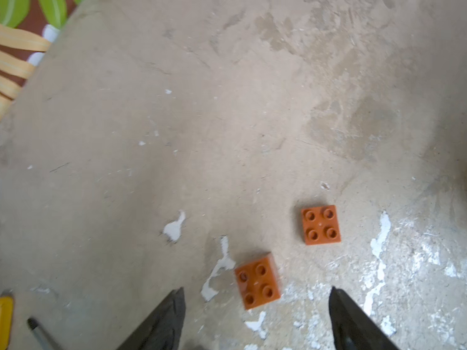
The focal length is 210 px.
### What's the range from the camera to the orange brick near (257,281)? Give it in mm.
172 millimeters

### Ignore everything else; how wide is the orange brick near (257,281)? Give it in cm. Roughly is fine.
3 centimeters

